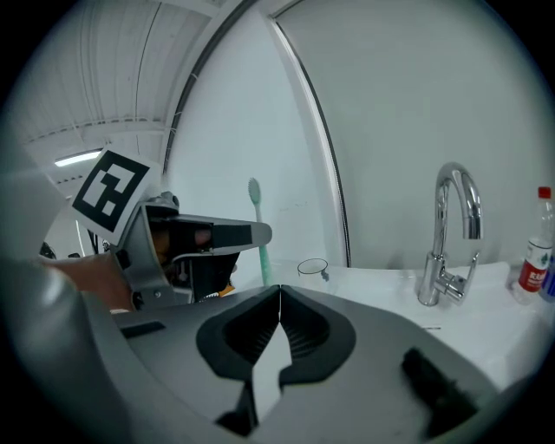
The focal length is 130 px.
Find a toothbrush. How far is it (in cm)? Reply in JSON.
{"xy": [264, 265], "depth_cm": 16.2}
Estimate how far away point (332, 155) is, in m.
0.450
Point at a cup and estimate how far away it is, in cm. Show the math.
Location: (311, 269)
Edge pixels: (298, 275), (329, 275)
Apparent size = 329 - 298 = 31 px
Actual size: about 7.3 cm
Distance = focal length * actual size / apparent size = 130 * 7.3 / 31 = 30.6 cm
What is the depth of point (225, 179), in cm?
66.4
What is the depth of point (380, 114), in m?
0.306
